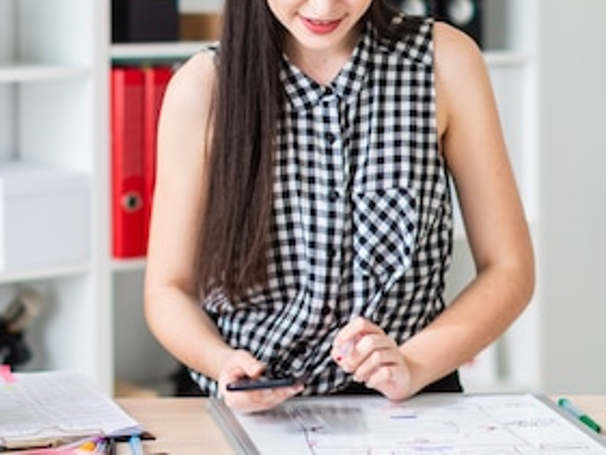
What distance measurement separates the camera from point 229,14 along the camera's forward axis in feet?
7.07

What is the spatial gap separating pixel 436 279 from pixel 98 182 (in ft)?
3.98

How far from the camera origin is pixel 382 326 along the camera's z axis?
2150 millimetres

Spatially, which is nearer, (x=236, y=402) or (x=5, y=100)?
(x=236, y=402)

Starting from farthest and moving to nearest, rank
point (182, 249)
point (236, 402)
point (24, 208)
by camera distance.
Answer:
1. point (24, 208)
2. point (182, 249)
3. point (236, 402)

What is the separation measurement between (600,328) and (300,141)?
7.60 ft

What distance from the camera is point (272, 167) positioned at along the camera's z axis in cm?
215

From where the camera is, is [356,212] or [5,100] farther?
[5,100]

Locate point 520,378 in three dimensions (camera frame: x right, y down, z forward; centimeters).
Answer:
(47, 33, 385)

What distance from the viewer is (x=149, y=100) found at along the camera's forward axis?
3.33 metres

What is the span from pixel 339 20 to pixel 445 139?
28 cm

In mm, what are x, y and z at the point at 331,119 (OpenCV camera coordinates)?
(35, -134, 2173)

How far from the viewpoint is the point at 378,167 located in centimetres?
217

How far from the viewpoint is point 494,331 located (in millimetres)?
2115

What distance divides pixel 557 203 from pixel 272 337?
2.20m

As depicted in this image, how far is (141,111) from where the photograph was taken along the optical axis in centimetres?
333

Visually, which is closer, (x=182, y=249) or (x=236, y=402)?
(x=236, y=402)

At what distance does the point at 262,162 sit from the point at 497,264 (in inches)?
12.3

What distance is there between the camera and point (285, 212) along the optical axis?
7.08ft

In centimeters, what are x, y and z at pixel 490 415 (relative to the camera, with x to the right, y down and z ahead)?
(19, 20, 184)

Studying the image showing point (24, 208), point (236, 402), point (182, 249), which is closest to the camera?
point (236, 402)

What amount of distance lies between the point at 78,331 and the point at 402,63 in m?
1.39

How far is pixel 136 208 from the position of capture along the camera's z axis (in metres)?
3.36
